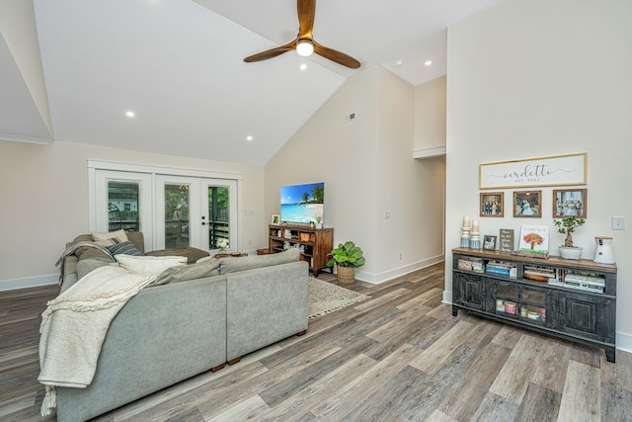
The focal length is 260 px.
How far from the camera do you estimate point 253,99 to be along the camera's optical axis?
462 centimetres

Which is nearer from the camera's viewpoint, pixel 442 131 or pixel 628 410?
pixel 628 410

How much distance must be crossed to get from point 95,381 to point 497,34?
4849mm

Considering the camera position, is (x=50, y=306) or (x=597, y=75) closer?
(x=50, y=306)

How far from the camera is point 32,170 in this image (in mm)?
4086

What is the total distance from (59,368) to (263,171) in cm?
572

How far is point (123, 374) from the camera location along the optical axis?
64.2 inches

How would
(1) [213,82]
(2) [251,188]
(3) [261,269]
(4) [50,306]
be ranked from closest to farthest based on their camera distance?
(4) [50,306], (3) [261,269], (1) [213,82], (2) [251,188]

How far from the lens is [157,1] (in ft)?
9.59

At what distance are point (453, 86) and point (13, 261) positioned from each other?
6860 mm

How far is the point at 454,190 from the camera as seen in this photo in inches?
134

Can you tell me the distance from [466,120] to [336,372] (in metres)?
3.21

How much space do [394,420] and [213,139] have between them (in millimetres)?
5256

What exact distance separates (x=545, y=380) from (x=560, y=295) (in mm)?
864

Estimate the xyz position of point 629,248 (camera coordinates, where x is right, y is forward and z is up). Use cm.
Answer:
(283, 236, -34)

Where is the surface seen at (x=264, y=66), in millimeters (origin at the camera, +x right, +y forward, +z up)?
(-799, 4039, 2223)

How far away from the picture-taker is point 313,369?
2080mm

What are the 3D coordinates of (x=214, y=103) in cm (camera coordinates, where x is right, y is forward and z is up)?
(-172, 446, 183)

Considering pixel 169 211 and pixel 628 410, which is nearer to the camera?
pixel 628 410

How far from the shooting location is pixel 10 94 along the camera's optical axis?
2.51m

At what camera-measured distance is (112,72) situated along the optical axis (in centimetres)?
351

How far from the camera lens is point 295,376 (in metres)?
1.99

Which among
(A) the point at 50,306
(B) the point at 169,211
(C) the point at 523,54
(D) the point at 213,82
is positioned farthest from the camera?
(B) the point at 169,211
